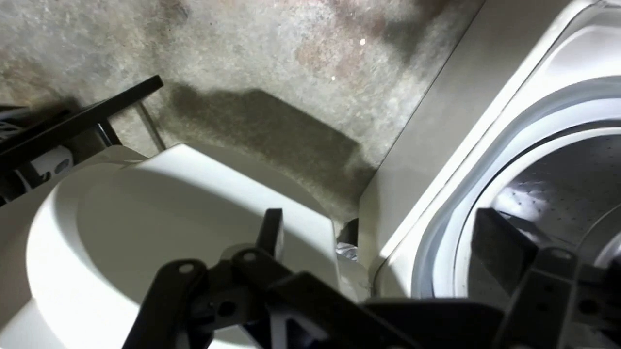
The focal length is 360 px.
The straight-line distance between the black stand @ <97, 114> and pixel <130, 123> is 11.6 in.
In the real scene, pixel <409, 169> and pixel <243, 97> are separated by 20.9 in, point to point.
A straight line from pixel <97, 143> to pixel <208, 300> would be 51.0 in long.
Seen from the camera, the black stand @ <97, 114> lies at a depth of 33.3 in.
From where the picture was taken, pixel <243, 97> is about 41.0 in away.
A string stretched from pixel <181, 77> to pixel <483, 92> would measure 32.0 in.
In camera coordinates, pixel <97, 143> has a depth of 47.1 in.
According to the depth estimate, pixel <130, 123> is 44.6 in from the camera.
